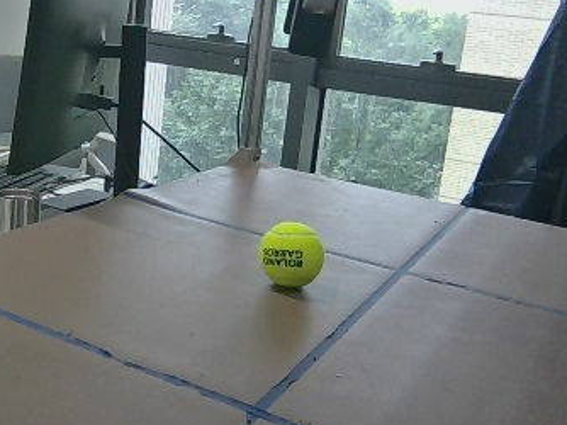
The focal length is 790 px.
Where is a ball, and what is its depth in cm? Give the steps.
Pixel: (292, 249)
Opposite edges: (291, 221), (291, 286)
Size in pixels = 286 - 221 = 65 px
Actual size ~ 6.6 cm
Depth = focal length * actual size / size in pixels = 790 * 6.6 / 65 = 80.2 cm
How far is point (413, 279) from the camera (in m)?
0.890
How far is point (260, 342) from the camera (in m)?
0.689
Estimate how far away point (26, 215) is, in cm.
100.1
